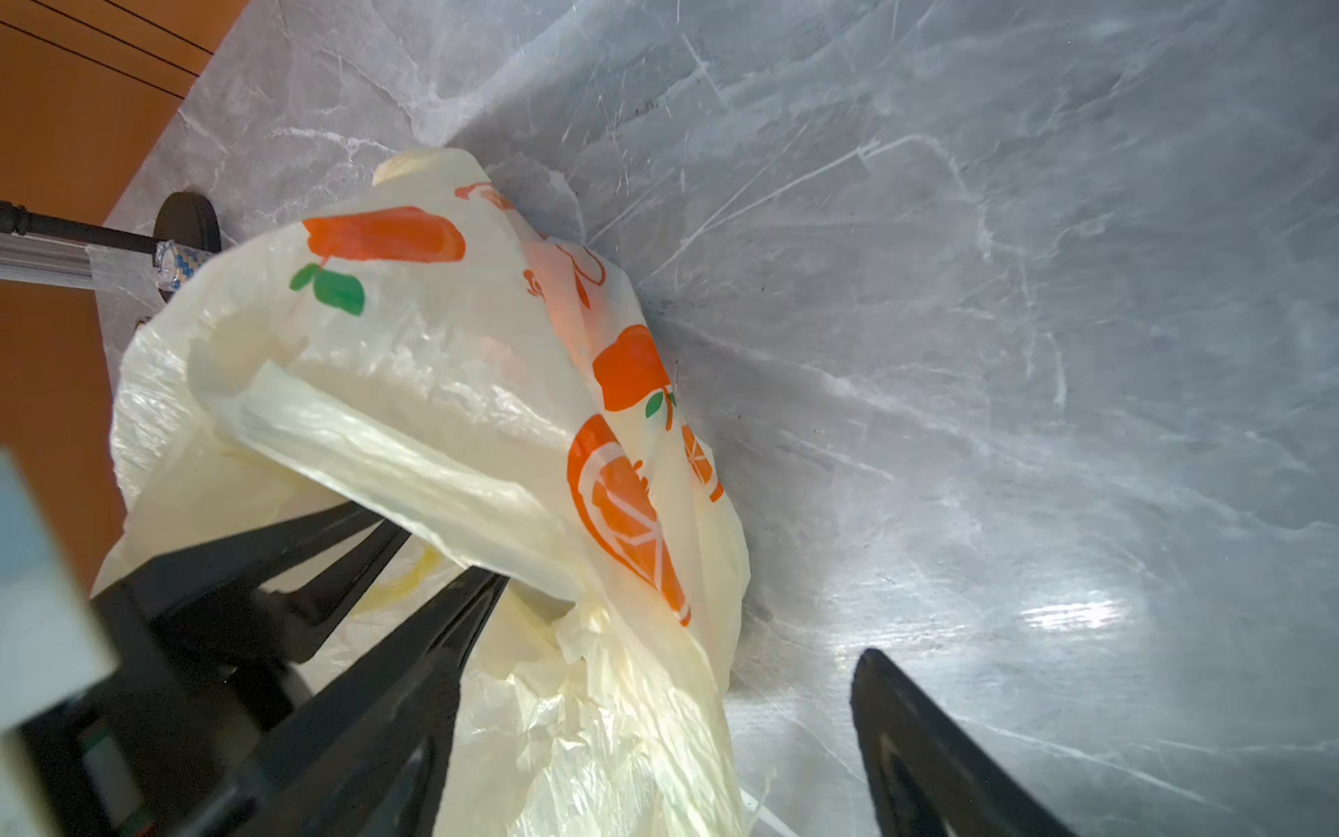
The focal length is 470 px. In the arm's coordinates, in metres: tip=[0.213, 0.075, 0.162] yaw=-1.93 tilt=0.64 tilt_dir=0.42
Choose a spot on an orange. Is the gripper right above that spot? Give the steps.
Orange: at (616, 510)
Going straight down, the gripper lands at: (794, 507)
Error right in the image ≈ -0.020 m
Error up in the image ≈ 0.025 m
Image right, in the arm's axes = (cos(yaw), sin(yaw)) = (cos(-1.93), sin(-1.93)) = (-0.352, -0.936)
Image up, in the arm's axes = (-sin(yaw), cos(yaw)) = (0.936, -0.352)
Move = error right × image right + error up × image up = -0.020 × (-0.352, -0.936) + 0.025 × (0.936, -0.352) = (0.030, 0.010) m
New position = tip + move = (0.213, 0.075) + (0.030, 0.010) = (0.243, 0.085) m
Distance to move = √(0.030² + 0.010²) = 0.032 m
Lined up (within 0.02 m)? 0.032 ≥ 0.02, so no
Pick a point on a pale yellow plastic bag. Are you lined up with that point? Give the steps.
Pale yellow plastic bag: at (411, 358)
Going straight down, the gripper lands at: (794, 507)
Error right in the image ≈ -0.066 m
Error up in the image ≈ 0.062 m
Image right, in the arm's axes = (cos(yaw), sin(yaw)) = (cos(-1.93), sin(-1.93)) = (-0.352, -0.936)
Image up, in the arm's axes = (-sin(yaw), cos(yaw)) = (0.936, -0.352)
Move = error right × image right + error up × image up = -0.066 × (-0.352, -0.936) + 0.062 × (0.936, -0.352) = (0.081, 0.040) m
New position = tip + move = (0.213, 0.075) + (0.081, 0.040) = (0.294, 0.115) m
Distance to move = √(0.081² + 0.040²) = 0.090 m
Lined up (within 0.02 m)? 0.090 ≥ 0.02, so no
